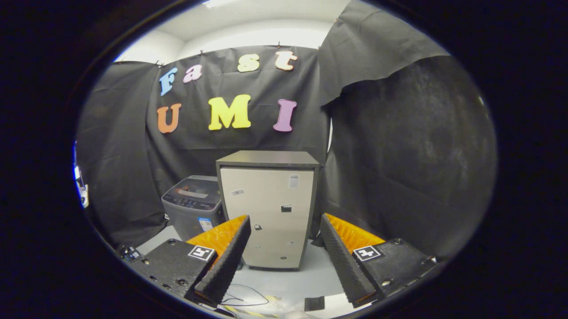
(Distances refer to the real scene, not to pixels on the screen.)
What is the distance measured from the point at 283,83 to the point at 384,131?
0.633m

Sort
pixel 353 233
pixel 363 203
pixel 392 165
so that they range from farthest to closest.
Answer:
pixel 363 203 > pixel 392 165 > pixel 353 233

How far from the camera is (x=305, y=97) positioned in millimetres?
764

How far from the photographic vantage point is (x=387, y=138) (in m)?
0.541

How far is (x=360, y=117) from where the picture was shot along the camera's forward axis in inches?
25.67

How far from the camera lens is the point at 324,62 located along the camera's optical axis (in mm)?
675

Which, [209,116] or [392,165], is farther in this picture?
[209,116]

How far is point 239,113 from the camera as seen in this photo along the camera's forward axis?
0.757 meters

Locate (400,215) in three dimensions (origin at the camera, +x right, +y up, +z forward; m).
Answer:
(0.541, -0.302, 0.473)

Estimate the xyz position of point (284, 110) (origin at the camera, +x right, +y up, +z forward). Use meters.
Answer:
(-0.022, 0.330, 0.775)

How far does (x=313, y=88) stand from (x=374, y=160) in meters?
0.585

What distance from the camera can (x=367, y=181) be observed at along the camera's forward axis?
658mm

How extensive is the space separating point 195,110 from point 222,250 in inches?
37.95

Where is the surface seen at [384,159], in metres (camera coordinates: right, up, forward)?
(0.457, 0.010, 0.571)

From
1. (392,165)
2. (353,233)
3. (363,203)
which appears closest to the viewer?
(353,233)

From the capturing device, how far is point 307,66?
69.8 centimetres

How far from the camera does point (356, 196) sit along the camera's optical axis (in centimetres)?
70.8

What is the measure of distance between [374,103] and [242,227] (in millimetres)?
760

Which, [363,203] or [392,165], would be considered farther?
[363,203]

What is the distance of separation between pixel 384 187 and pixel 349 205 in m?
0.251

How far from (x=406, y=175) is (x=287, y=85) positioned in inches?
33.08

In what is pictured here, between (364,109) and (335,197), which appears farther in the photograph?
(335,197)

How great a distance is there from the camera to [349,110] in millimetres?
708
